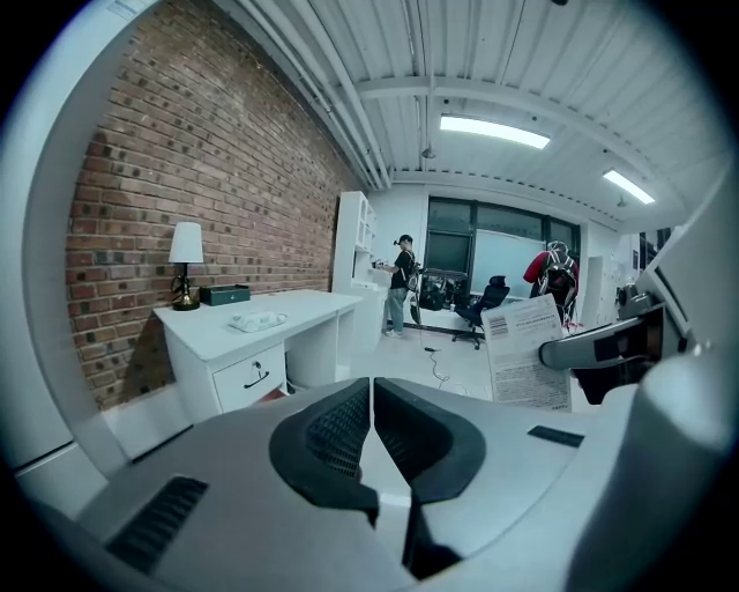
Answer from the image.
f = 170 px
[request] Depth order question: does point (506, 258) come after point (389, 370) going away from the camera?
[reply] yes
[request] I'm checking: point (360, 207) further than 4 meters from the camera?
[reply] no
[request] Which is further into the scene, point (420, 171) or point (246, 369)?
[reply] point (420, 171)
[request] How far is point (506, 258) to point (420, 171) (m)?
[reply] 2.65
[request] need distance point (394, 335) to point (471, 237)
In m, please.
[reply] 2.69
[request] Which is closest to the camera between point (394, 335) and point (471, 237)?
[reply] point (394, 335)
